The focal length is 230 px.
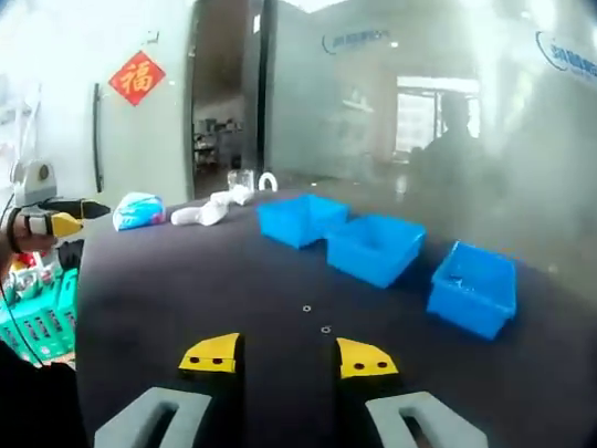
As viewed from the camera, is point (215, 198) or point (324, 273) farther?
point (215, 198)

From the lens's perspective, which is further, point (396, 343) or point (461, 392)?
point (396, 343)

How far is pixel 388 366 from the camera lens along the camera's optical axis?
0.243 feet

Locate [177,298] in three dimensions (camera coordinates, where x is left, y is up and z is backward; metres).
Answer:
(0.155, -0.095, -0.263)

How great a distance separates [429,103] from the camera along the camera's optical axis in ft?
1.50

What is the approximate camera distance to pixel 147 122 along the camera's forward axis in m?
1.28

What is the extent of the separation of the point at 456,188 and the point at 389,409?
22.26 inches

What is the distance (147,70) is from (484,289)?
1997 mm

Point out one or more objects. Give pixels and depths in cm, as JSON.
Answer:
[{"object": "dark table", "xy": [148, 287], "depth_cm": 27.4}]

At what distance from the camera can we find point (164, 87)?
1.26 meters

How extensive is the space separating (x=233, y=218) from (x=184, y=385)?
505 millimetres

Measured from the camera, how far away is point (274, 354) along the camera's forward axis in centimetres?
19.9

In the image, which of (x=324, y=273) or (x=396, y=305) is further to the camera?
(x=324, y=273)

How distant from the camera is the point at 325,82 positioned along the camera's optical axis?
64.8 cm

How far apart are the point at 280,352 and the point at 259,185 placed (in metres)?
0.78

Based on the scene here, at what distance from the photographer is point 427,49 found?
15.80 inches

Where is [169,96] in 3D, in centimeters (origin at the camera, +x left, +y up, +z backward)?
(91.2, 91.6, -131.2)

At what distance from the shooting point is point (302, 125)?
76.3 centimetres
